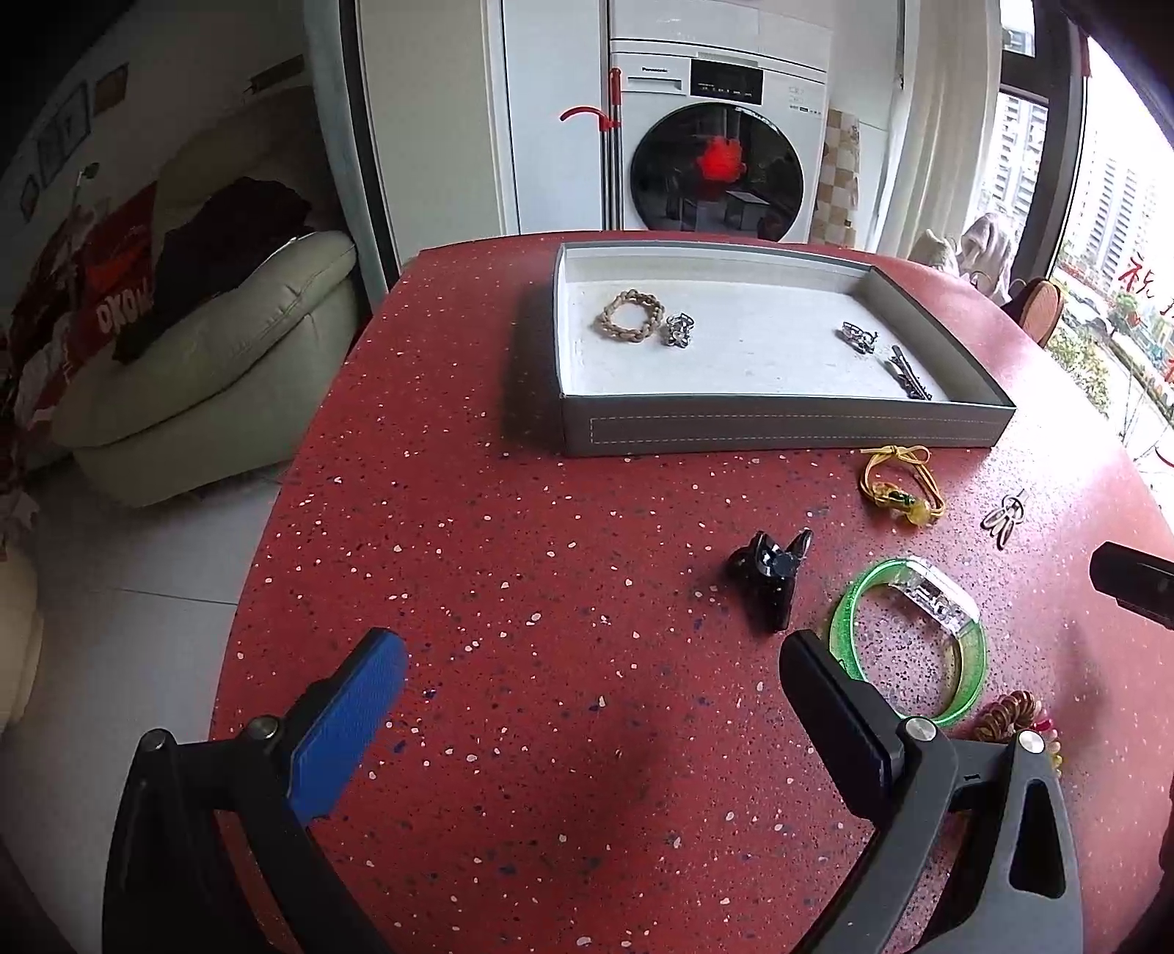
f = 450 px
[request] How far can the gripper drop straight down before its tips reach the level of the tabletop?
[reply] The drop is 0.031 meters.
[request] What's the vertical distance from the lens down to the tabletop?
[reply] It's 0.155 meters up.
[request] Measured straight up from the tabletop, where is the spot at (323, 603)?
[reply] It's 0.000 meters up.
